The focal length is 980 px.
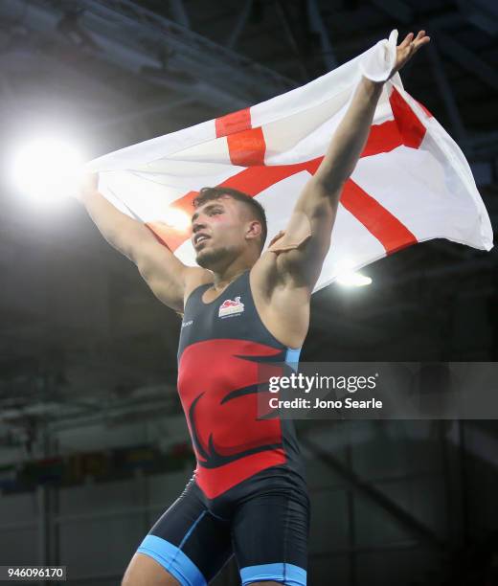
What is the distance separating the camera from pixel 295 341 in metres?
3.12

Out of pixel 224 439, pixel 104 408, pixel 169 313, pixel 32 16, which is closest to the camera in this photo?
pixel 224 439

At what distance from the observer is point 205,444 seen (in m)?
3.10

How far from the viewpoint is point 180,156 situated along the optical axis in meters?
3.95

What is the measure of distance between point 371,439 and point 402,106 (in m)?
11.0

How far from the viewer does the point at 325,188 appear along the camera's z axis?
3.07 m

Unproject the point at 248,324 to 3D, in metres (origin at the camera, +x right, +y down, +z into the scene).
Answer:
(0.00, 0.10, 3.12)

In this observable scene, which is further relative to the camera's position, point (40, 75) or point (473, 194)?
point (40, 75)

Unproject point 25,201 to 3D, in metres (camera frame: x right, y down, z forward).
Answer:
(-1.92, -0.78, 8.38)

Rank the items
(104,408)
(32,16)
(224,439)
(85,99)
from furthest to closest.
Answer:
(104,408)
(85,99)
(32,16)
(224,439)

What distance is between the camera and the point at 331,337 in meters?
14.4

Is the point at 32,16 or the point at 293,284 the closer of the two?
the point at 293,284

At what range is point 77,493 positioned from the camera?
1534 centimetres

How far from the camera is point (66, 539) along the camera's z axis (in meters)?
15.4

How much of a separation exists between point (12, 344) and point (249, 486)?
10.6 m

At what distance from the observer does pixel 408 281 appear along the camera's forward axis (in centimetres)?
1144

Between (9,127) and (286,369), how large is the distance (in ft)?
14.5

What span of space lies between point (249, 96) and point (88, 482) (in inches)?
383

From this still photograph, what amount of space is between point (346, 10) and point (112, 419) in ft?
34.7

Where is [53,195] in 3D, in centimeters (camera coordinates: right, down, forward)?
(-167, -83, 833)

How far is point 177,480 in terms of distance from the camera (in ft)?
48.1

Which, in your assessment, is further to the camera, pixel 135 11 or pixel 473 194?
pixel 135 11

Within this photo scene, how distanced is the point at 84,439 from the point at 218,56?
11188 mm
